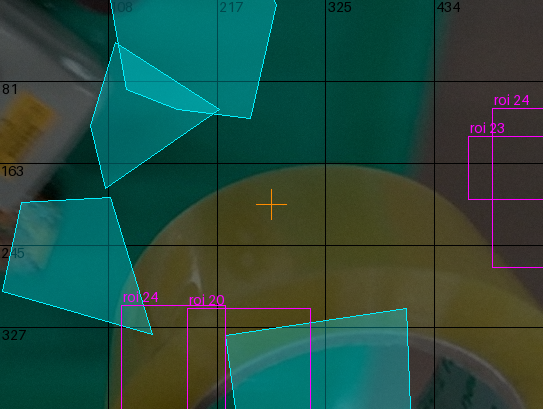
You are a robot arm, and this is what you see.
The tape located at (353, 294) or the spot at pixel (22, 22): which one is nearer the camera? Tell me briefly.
the tape located at (353, 294)

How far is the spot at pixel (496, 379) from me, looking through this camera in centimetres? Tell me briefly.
The spot at pixel (496, 379) sits about 14.4 centimetres away.

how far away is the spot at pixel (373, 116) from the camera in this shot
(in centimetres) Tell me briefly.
The spot at pixel (373, 116) sits about 27.5 centimetres away.

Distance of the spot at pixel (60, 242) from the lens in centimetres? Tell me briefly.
29.3 centimetres from the camera.

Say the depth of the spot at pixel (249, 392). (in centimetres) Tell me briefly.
Its depth is about 34.3 centimetres.

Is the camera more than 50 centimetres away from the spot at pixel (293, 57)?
No.

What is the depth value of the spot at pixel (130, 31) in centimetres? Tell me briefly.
Roughly 25.8 centimetres.

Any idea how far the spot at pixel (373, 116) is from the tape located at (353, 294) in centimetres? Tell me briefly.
It comes to 15.7 centimetres.

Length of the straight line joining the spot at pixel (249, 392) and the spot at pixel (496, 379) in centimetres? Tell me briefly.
Roughly 21.5 centimetres.

